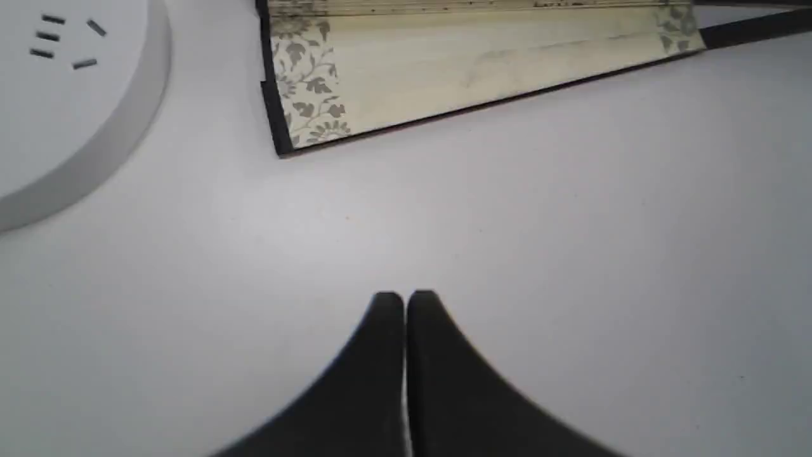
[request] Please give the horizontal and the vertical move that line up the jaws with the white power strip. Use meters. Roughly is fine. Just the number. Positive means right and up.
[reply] [-0.11, +0.05]
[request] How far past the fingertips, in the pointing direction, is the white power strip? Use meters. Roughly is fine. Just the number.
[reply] 0.10
